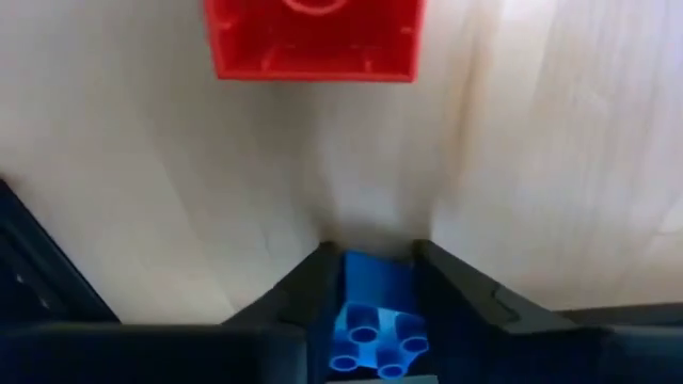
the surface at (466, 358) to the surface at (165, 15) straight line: 0.090 m
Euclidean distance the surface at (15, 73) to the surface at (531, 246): 0.135 m
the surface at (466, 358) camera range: 0.070 m
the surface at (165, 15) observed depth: 0.066 m
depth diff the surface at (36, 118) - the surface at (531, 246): -0.022 m
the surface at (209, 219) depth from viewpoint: 0.096 m
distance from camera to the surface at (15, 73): 0.073 m
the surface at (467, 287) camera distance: 0.074 m
